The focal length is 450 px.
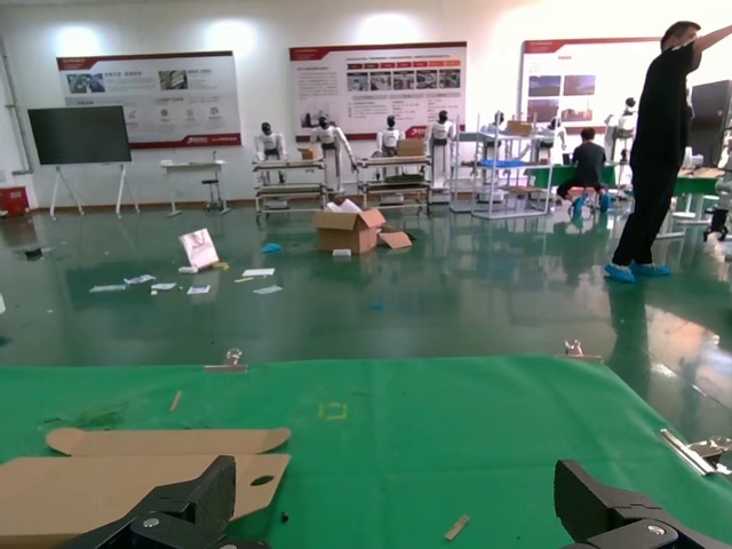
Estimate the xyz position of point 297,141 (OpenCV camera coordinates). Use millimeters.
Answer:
(-1163, -2248, 7392)

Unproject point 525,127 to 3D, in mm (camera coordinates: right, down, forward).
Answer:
(2236, -2134, 6349)

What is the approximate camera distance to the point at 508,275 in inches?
158.27

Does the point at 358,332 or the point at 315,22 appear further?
the point at 315,22

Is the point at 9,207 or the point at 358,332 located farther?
the point at 9,207

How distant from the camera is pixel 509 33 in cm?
702.9

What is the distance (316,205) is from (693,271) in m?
5.125

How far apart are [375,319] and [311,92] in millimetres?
5300

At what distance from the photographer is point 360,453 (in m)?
0.546

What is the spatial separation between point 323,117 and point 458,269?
4.248 metres

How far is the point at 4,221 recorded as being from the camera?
23.055ft

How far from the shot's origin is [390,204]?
7.232 metres

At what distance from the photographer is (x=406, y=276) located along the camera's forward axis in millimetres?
4007

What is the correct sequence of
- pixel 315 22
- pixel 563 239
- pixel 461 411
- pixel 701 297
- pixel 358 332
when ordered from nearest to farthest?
pixel 461 411 < pixel 358 332 < pixel 701 297 < pixel 563 239 < pixel 315 22

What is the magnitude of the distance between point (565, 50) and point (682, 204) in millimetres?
2974

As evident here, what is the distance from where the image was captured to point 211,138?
7.172 meters

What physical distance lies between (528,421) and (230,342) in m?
2.397

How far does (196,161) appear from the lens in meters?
7.374

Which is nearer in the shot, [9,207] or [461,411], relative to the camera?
[461,411]

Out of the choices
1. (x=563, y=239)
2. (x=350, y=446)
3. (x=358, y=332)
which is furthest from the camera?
(x=563, y=239)

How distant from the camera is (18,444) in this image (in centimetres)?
57.7

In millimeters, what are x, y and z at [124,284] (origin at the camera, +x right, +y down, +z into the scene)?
(-2104, 59, 3836)

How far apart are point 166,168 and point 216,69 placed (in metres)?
1.775
